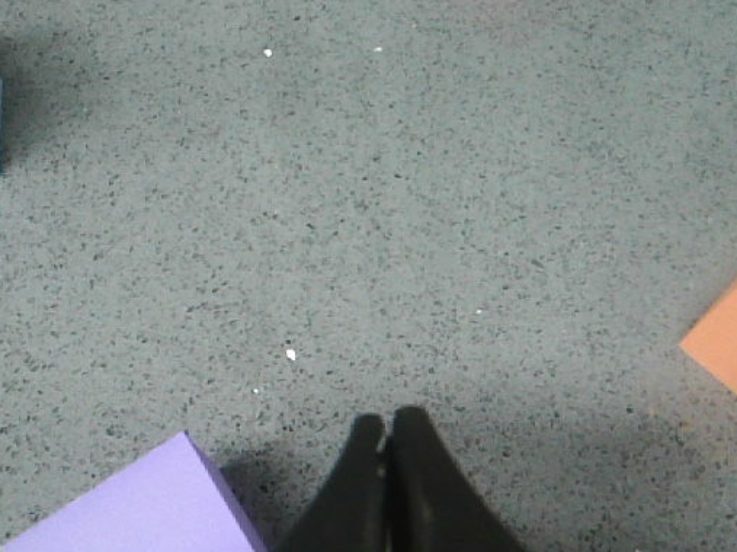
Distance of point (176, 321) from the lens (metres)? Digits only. 0.312
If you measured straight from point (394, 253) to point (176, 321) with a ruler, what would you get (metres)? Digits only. 0.100
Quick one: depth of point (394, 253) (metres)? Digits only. 0.327
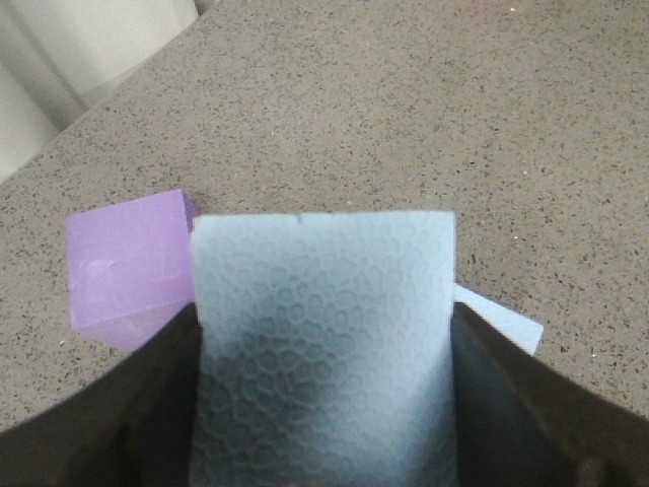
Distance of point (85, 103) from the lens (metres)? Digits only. 0.381
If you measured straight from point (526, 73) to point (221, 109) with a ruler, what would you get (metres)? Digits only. 0.213
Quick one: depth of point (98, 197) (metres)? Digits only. 0.324
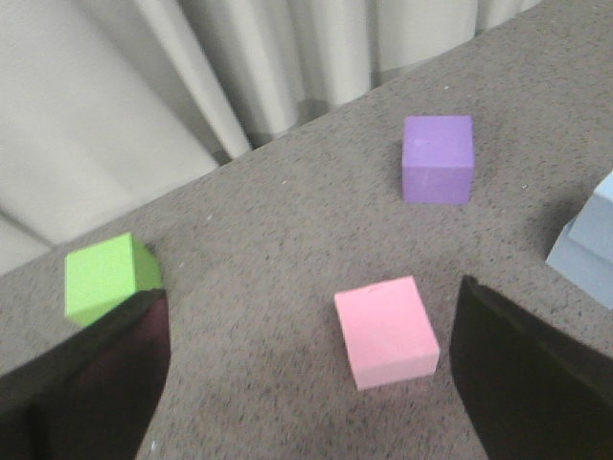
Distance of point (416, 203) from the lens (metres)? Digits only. 0.457
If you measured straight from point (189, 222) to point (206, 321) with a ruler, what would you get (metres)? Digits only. 0.113
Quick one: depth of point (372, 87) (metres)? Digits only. 0.566
